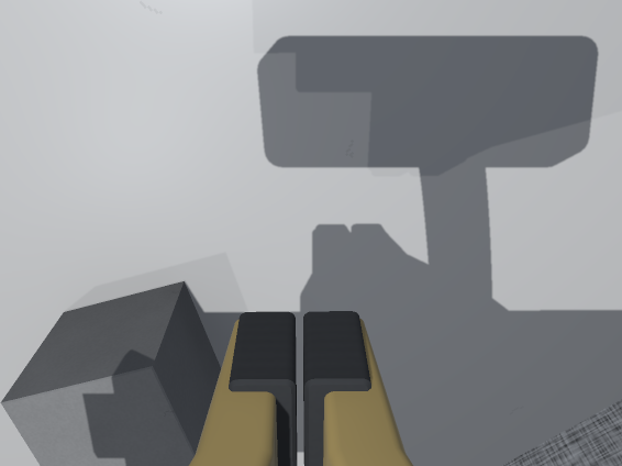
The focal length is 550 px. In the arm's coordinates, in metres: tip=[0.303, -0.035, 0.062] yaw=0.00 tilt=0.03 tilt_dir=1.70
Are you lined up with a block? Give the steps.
Block: pixel (119, 384)
Where the gripper would land: (299, 199)
Offset right in the image ~ -0.043 m
Offset up in the image ~ -0.031 m
Image right, in the arm's axes = (cos(yaw), sin(yaw)) = (cos(0.00), sin(0.00)) = (1.000, 0.000)
Image up, in the arm's axes = (-sin(yaw), cos(yaw)) = (0.000, 1.000)
Move = offset right * image right + offset up * image up = -0.043 * (1.000, 0.000) + (-0.031) * (0.000, 1.000) = (-0.043, -0.031) m
Goal = tip + move = (0.303, -0.035) + (-0.043, -0.031) = (0.260, -0.066) m
Length of the move = sqrt((-0.043)**2 + (-0.031)**2) = 0.053 m
Lined up (within 0.02 m)? 0.053 >= 0.02, so no
